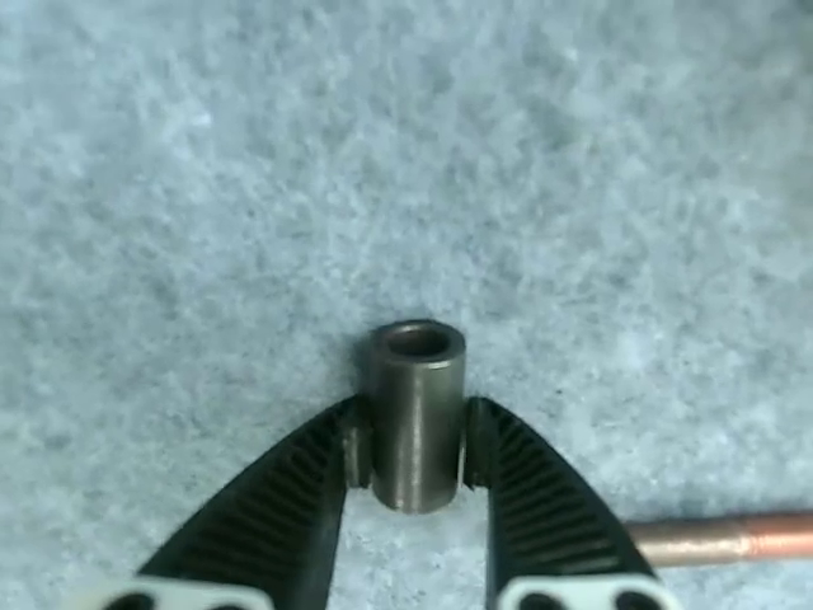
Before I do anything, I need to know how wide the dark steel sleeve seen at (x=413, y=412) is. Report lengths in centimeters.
about 1.8 centimeters

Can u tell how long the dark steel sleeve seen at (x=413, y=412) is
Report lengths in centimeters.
about 3.7 centimeters

